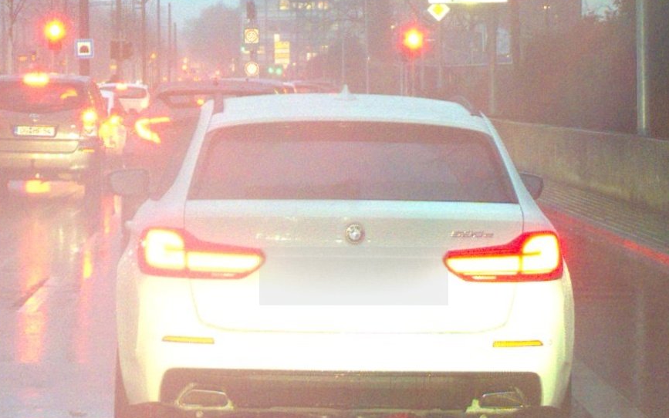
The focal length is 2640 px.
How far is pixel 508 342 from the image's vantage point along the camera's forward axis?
387 inches

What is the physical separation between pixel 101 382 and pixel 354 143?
129cm

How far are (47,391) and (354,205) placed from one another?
133cm

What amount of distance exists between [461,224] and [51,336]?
1580 millimetres

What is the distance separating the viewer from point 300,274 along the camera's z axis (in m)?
9.68

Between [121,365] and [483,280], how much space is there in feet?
4.52

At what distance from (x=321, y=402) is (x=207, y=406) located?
420mm

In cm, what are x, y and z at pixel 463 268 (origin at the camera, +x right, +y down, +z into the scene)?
(48, 22, 986)

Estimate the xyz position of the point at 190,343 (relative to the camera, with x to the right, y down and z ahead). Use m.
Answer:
(-0.54, 0.50, 9.85)

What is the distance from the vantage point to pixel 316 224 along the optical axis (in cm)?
980

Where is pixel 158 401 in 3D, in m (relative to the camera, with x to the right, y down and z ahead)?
(-0.65, 0.71, 9.84)

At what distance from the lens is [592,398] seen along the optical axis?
988cm

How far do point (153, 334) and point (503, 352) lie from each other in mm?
1304

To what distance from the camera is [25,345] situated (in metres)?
9.94

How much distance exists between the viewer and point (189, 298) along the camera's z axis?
985 cm

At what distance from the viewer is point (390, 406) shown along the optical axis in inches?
385

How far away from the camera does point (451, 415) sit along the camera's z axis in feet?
32.3

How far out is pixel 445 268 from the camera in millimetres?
9824
